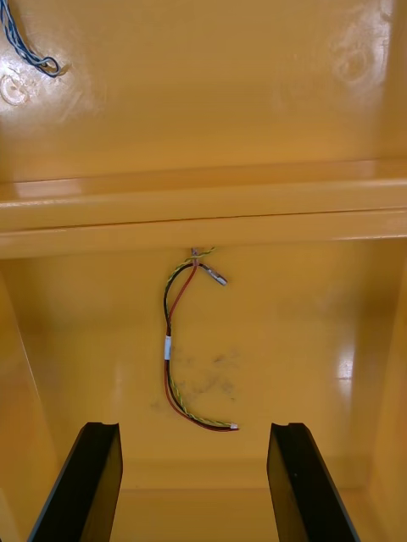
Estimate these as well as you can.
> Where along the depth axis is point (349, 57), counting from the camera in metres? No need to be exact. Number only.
0.20
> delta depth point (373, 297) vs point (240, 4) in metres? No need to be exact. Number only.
0.06
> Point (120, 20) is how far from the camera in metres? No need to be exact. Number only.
0.19
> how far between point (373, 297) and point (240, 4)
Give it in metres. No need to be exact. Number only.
0.21
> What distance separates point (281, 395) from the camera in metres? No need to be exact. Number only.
0.28
